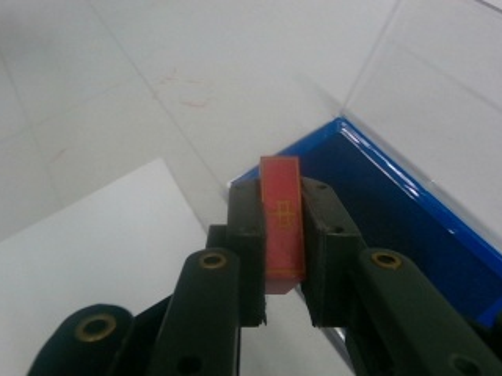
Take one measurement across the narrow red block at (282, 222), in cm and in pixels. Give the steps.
Real span ≈ 3.8 cm
Edge pixels: (279, 158), (286, 292)
Apparent span = √((286 - 279)² + (292 - 158)²) = 134 px
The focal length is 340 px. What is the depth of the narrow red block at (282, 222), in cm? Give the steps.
Depth = focal length × real span / apparent span = 340 × 3.8 / 134 = 9.6 cm
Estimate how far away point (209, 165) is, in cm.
22.3
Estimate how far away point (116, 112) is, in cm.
25.5
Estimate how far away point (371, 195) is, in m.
0.18
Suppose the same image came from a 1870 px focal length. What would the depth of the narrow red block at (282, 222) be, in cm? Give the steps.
Depth = focal length × real span / apparent span = 1870 × 3.8 / 134 = 53.0 cm
